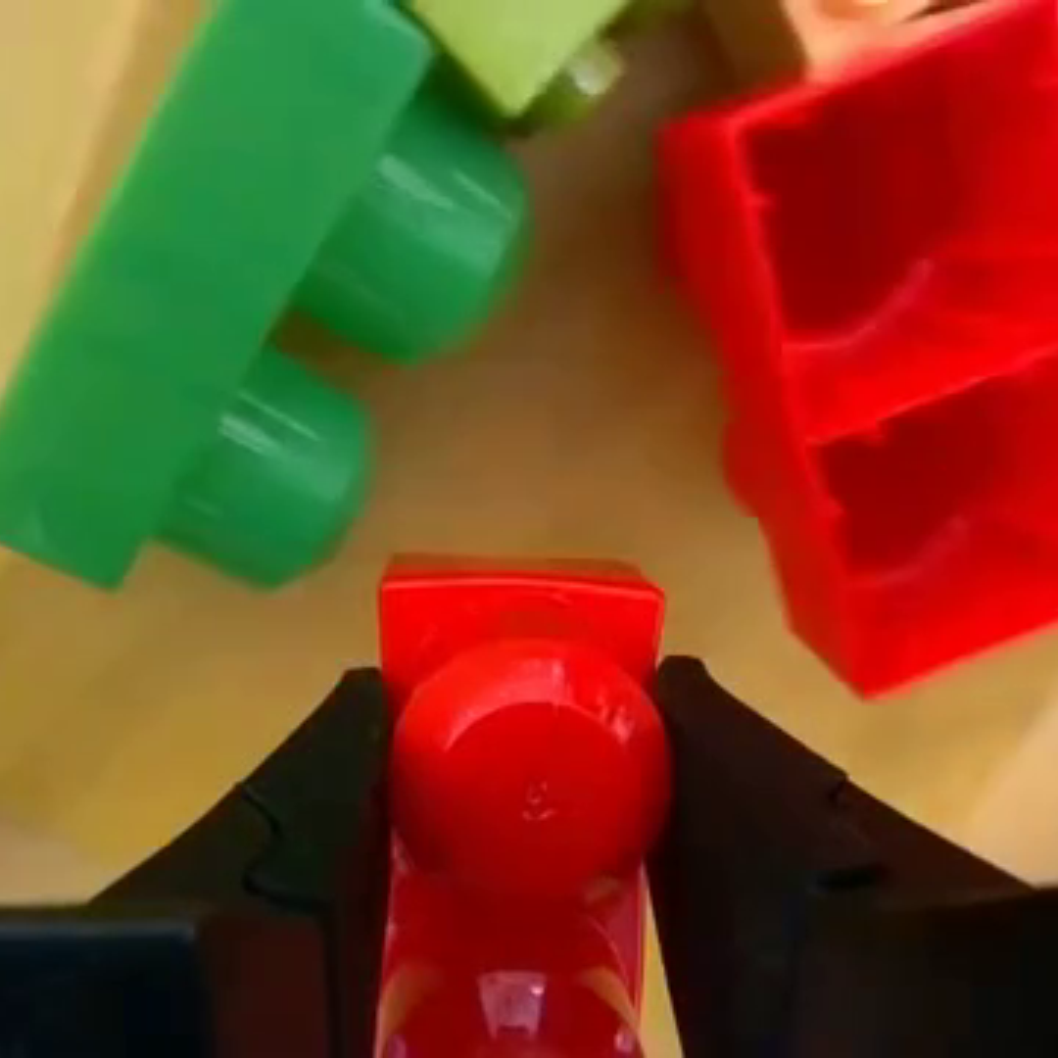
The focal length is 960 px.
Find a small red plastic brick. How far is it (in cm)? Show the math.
Position in the image: (880, 216)
Edge pixels: (849, 71), (998, 642)
Apparent span = √((998 − 849)² + (642 − 71)²) = 590 px
True span ≈ 6.0 cm
Depth = focal length × true span / apparent span = 960 × 6.0 / 590 = 9.8 cm
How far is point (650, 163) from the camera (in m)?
0.119
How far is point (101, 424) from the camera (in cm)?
9.4
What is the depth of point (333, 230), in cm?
9.2
